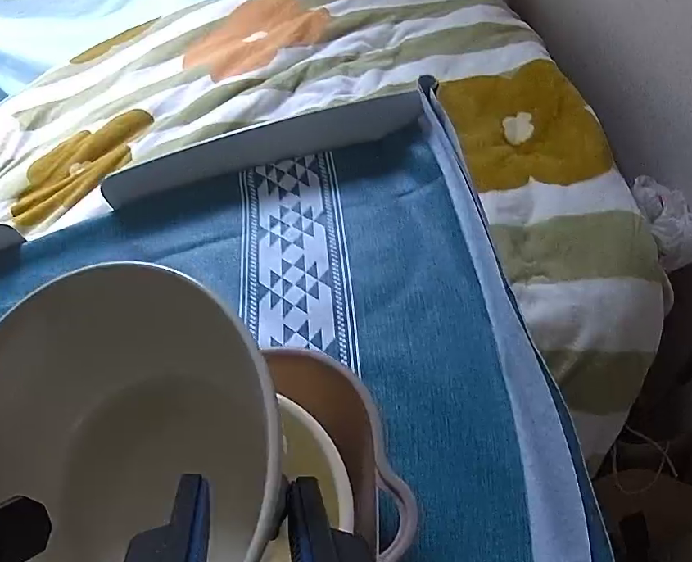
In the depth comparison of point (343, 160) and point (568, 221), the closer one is point (343, 160).
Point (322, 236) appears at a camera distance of 31.7 cm.
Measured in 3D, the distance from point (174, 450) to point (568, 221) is 46.1 cm.
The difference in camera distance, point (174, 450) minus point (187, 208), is -22.1 cm.
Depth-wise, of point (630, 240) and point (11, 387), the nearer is point (11, 387).
